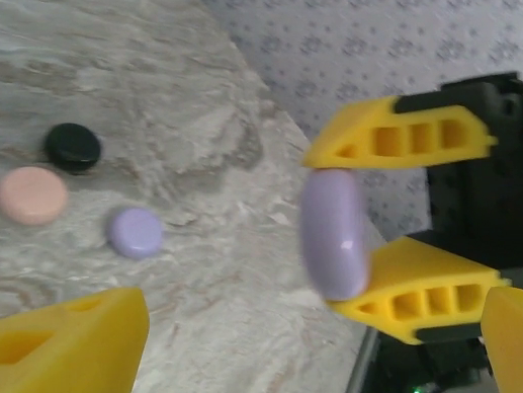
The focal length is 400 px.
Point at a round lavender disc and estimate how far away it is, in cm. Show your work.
Position in the image: (136, 228)
Opposite edges: (108, 233), (162, 233)
Span in pixels = 162 − 108 = 54 px
True span ≈ 4.7 cm
Depth = focal length × true span ÷ span in pixels = 400 × 4.7 ÷ 54 = 34.8 cm
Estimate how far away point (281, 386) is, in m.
0.41
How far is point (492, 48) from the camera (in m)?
0.67
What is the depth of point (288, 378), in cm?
41.9
